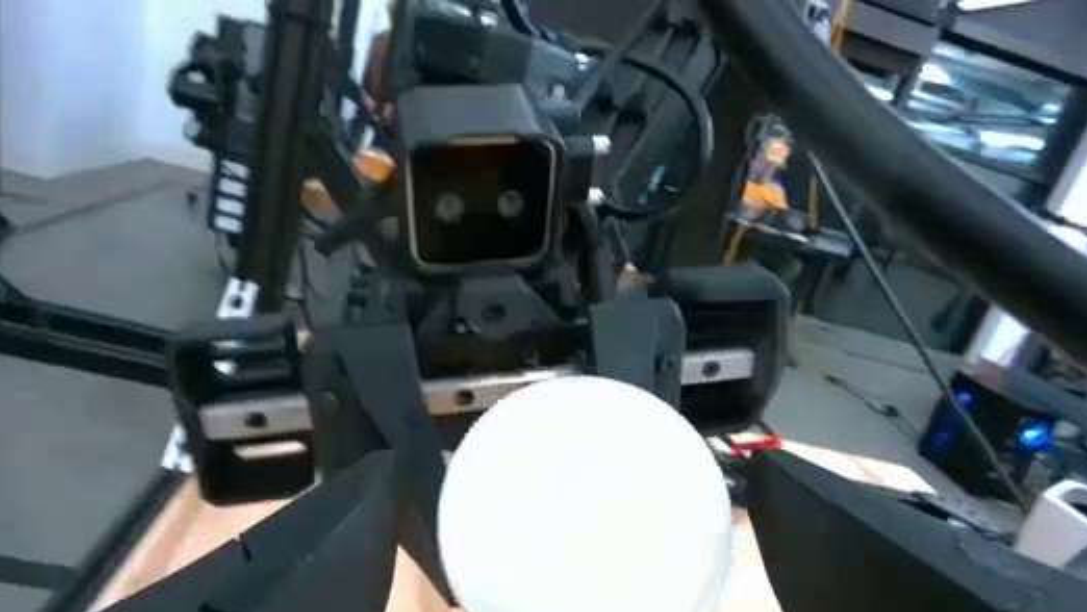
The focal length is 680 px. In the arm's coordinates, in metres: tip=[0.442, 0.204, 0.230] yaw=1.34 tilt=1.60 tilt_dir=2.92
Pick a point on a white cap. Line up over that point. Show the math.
White cap: at (582, 519)
Where the gripper would land: (590, 484)
Gap right in the image ≈ -0.002 m
Gap up in the image ≈ -0.012 m
Image right, in the arm's axes = (cos(yaw), sin(yaw)) = (cos(1.34), sin(1.34)) = (0.229, 0.973)
Image up, in the arm's axes = (-sin(yaw), cos(yaw)) = (-0.973, 0.229)
Move = gap right * image right + gap up * image up = -0.002 * (0.229, 0.973) + (-0.012) * (-0.973, 0.229) = (0.011, -0.005) m
Target = tip + move = (0.442, 0.204) + (0.011, -0.005) = (0.453, 0.199) m
Length of the move = sqrt(0.011^2 + (-0.005)^2) = 0.012 m
Lined up before the move (within 0.02 m)? 0.012 < 0.02, so yes
